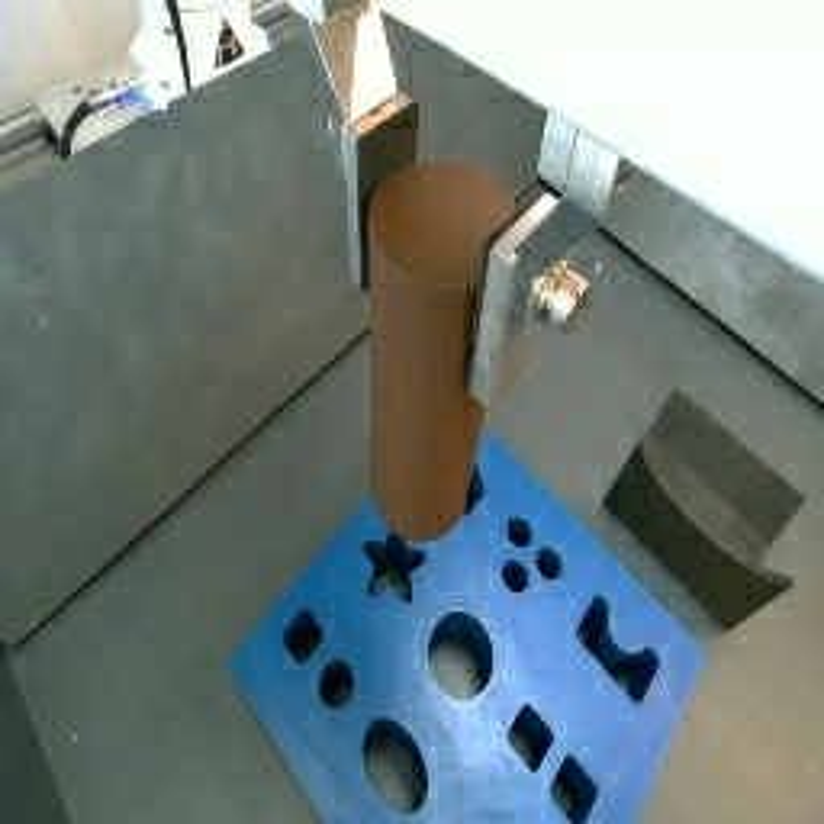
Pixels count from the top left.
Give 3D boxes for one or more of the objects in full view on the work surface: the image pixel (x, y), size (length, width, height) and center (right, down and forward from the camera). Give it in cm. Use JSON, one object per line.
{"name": "dark gray curved block", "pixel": [696, 497], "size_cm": [11.7, 11.1, 6.4], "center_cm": [24.4, 5.2, 41.8]}

